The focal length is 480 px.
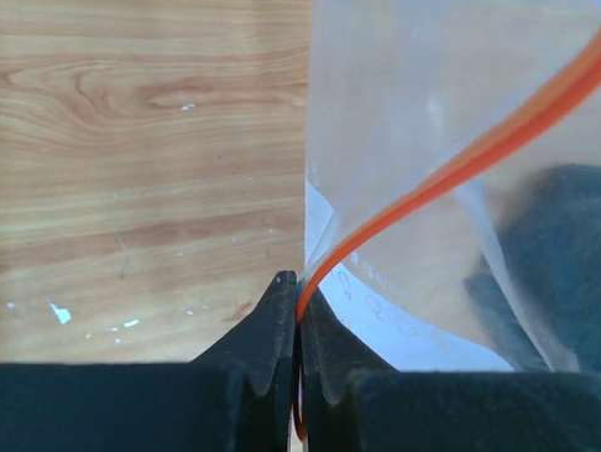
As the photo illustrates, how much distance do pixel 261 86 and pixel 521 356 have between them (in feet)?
1.08

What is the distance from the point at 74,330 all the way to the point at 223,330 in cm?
9.5

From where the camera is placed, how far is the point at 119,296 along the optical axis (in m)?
0.31

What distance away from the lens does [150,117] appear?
0.33 meters

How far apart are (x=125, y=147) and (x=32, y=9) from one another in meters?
0.10

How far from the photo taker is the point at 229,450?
0.04 m

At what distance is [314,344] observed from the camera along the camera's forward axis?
0.09 meters

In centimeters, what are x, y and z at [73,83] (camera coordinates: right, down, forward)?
(-14.5, -9.1, 30.7)

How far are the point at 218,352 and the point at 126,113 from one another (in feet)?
0.89

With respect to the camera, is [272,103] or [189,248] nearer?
[189,248]

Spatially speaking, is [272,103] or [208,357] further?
[272,103]

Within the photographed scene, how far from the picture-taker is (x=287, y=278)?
145mm

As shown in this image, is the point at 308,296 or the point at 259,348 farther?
the point at 308,296

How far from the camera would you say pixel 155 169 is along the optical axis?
32.4 centimetres

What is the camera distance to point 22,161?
0.29 metres

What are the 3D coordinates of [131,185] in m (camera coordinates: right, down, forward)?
(-0.111, -0.027, 0.317)

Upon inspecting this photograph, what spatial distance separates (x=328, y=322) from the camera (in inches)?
4.14

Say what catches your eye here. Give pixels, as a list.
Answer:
- red-orange zipper [491,139]
